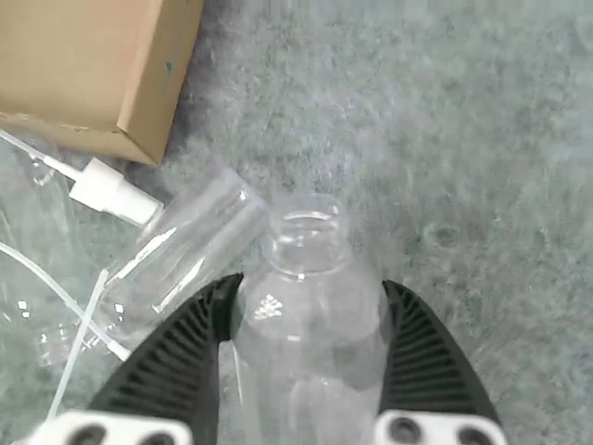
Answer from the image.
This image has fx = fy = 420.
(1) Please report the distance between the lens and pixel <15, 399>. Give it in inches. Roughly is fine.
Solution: About 8 inches
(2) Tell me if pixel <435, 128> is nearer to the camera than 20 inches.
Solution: Yep
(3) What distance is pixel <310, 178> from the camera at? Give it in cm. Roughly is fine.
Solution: About 24 centimeters
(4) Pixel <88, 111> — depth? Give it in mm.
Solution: About 250 millimeters
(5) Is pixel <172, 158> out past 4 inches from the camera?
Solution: Yep
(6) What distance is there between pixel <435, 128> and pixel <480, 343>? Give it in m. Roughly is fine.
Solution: About 0.12 meters
